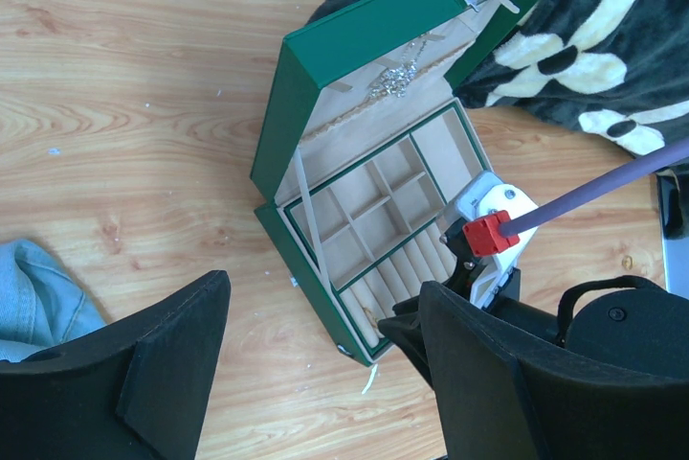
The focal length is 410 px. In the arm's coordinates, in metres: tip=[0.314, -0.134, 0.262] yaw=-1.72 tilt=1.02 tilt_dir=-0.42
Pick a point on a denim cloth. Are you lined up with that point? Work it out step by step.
Denim cloth: at (0, 306)
Going straight down, the gripper lands at: (218, 276)
Offset right in the image ~ -0.154 m
Offset up in the image ~ -0.021 m
Image right, in the arm's axes = (cos(yaw), sin(yaw)) = (cos(-1.72), sin(-1.72)) = (-0.149, -0.989)
Image up, in the arm's axes = (-sin(yaw), cos(yaw)) = (0.989, -0.149)
Move = offset right * image right + offset up * image up = -0.154 * (-0.149, -0.989) + (-0.021) * (0.989, -0.149) = (0.002, 0.155) m
New position = tip + move = (0.314, -0.134) + (0.002, 0.155) = (0.316, 0.021) m
Length of the move = sqrt(0.002**2 + 0.155**2) = 0.155 m
Lined up (within 0.02 m)? 0.155 >= 0.02, so no
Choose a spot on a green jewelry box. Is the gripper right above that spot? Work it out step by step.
Green jewelry box: at (369, 153)
Going straight down, the gripper lands at: (218, 276)
Offset right in the image ~ 0.121 m
Offset up in the image ~ 0.114 m
Image right, in the arm's axes = (cos(yaw), sin(yaw)) = (cos(-1.72), sin(-1.72)) = (-0.149, -0.989)
Image up, in the arm's axes = (-sin(yaw), cos(yaw)) = (0.989, -0.149)
Move = offset right * image right + offset up * image up = 0.121 * (-0.149, -0.989) + 0.114 * (0.989, -0.149) = (0.095, -0.137) m
New position = tip + move = (0.314, -0.134) + (0.095, -0.137) = (0.409, -0.271) m
Length of the move = sqrt(0.095**2 + (-0.137)**2) = 0.167 m
Lined up (within 0.02 m)? 0.167 >= 0.02, so no
